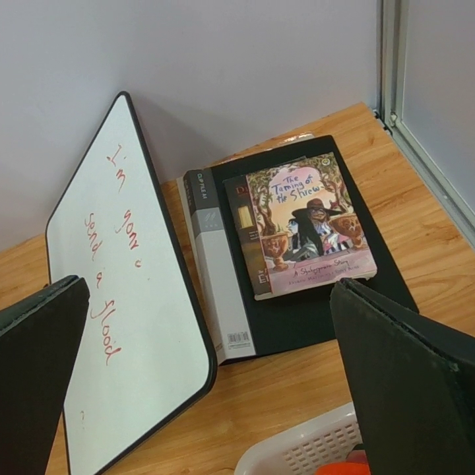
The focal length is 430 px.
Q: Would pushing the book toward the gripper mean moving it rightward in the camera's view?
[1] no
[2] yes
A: 1
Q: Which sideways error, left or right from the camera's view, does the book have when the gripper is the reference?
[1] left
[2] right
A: 2
